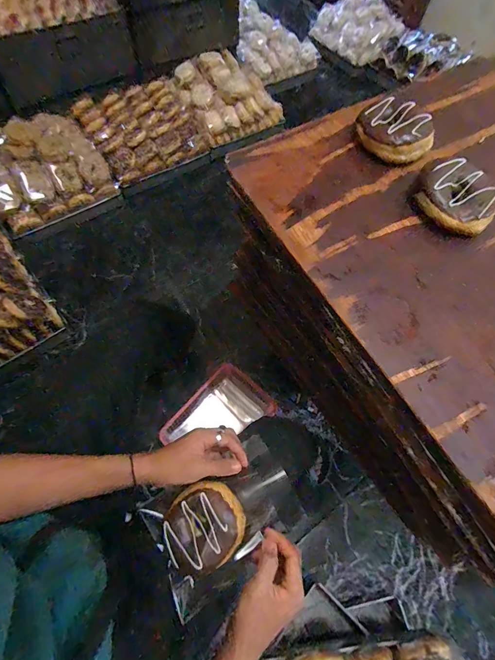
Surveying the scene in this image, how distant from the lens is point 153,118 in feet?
4.183

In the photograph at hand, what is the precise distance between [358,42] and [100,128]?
1.517 meters

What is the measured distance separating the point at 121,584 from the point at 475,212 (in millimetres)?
615

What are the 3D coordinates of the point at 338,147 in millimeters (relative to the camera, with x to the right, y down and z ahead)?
(131, -262, 464)

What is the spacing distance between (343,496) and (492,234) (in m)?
0.742

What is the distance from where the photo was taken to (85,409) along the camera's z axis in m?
1.083

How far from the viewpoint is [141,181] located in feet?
4.141

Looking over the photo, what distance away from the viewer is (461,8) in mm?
1641

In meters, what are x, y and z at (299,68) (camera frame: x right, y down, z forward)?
(0.260, -1.293, 1.593)

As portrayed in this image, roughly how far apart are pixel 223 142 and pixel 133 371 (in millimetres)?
1017

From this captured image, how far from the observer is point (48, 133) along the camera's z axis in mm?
1158

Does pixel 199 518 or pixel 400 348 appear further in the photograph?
pixel 199 518

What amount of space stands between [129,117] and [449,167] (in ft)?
4.347

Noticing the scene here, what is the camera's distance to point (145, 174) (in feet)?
4.123

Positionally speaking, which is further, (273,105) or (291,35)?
(291,35)

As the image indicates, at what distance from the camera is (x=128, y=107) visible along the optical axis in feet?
4.293

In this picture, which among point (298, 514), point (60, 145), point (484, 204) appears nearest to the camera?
point (484, 204)

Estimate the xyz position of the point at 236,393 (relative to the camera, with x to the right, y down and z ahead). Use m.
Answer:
(-0.031, 0.185, 0.966)

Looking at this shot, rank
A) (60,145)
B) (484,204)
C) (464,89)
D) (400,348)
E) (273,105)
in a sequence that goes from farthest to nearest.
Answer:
(273,105) > (60,145) > (464,89) > (484,204) > (400,348)

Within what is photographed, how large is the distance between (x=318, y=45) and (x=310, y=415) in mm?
2042

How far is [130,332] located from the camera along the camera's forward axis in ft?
3.562

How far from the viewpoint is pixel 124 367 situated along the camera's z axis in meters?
1.098

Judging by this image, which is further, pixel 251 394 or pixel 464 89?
pixel 251 394
